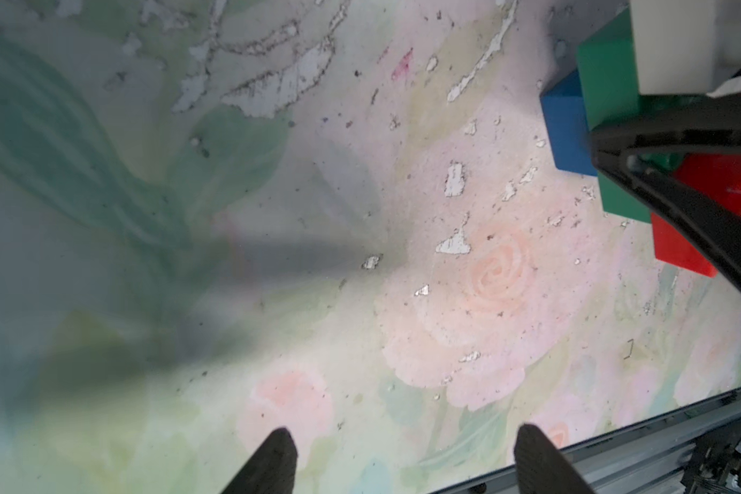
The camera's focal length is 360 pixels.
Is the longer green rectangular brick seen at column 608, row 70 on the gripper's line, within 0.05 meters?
no

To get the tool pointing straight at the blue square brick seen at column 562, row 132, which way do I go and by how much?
right 0.062 meters, up 0.055 meters

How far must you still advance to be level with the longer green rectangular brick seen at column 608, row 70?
0.059 meters

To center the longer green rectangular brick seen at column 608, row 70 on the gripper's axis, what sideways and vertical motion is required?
right 0.064 meters, up 0.078 meters

